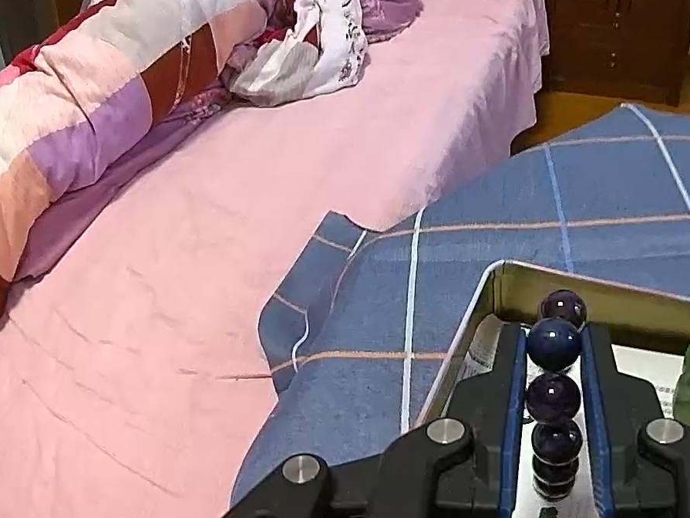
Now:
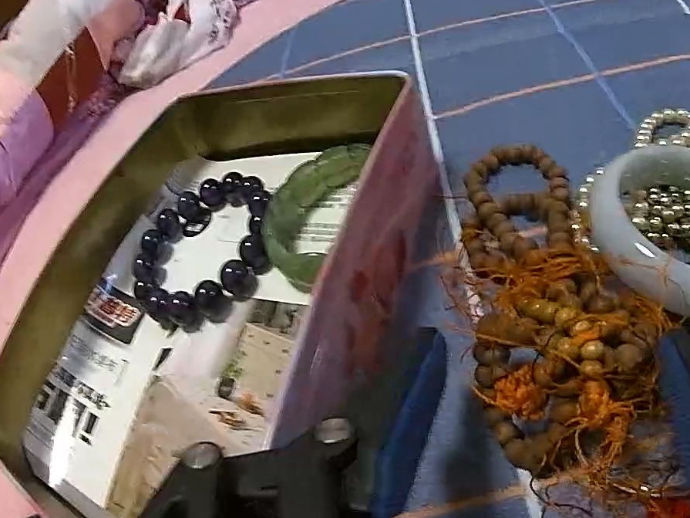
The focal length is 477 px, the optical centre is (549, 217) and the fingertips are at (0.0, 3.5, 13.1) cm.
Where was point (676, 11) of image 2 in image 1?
out of view
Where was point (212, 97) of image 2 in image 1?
[538, 273]
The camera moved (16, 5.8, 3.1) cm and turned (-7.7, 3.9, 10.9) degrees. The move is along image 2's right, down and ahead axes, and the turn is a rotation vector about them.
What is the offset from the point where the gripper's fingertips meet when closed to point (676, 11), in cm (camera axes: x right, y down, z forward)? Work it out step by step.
Match in image 1: out of view, so can't triangulate
Estimated depth ≈ 29.7 cm
Right of the camera ≈ 8.7 cm
Down from the camera ≈ -14.1 cm
Offset = (right, down, depth) - fingertips = (8.7, -14.1, 29.7) - (0.0, 3.5, 13.1) = (8.7, -17.6, 16.6) cm
Would the fingertips close on that exact spot? no
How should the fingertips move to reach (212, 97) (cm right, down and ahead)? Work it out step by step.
Match in image 1: (538, 273)
Lens distortion: too large to triangulate
Estimated depth ≈ 19.1 cm
Right of the camera ≈ -17.1 cm
Down from the camera ≈ -6.1 cm
Offset = (right, down, depth) - fingertips = (-17.1, -6.1, 19.1) - (0.0, 3.5, 13.1) = (-17.1, -9.6, 6.0) cm
Would the fingertips close on that exact spot? no
